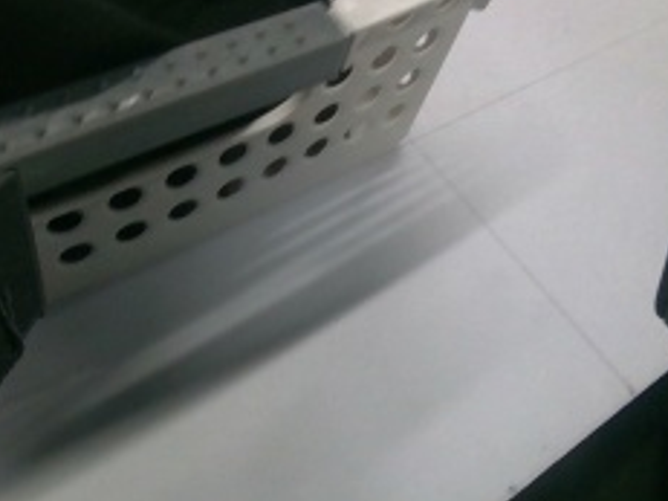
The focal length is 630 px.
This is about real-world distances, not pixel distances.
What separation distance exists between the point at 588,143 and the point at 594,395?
9.9 centimetres

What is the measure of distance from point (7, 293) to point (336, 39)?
0.077m

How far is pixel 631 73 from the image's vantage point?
0.858ft

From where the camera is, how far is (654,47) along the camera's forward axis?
273 mm

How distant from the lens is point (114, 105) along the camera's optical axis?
0.104m

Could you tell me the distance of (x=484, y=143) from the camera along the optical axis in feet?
0.752

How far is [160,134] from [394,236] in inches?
4.06

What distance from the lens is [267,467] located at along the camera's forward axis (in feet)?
0.521

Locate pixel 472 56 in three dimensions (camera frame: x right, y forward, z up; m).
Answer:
(0.055, 0.251, 0.077)

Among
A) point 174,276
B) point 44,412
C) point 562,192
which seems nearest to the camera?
point 44,412

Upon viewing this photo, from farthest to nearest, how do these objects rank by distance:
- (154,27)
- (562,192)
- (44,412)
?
(562,192) > (44,412) > (154,27)

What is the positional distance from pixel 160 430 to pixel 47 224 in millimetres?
59

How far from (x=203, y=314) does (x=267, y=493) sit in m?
0.052

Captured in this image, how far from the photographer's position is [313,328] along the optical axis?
0.181 m

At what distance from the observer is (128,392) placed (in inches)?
6.41

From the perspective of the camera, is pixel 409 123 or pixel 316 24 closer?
pixel 316 24

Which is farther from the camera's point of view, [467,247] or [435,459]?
[467,247]

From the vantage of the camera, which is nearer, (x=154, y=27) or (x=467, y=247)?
(x=154, y=27)

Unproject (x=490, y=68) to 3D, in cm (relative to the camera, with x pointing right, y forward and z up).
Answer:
(6.1, 24.9, 7.2)

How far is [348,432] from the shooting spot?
0.547 ft

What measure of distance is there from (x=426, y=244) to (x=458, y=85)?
75 mm

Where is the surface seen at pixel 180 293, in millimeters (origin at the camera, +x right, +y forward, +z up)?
(-44, 179, -12)

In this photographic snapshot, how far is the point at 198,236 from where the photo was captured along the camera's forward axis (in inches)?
7.26
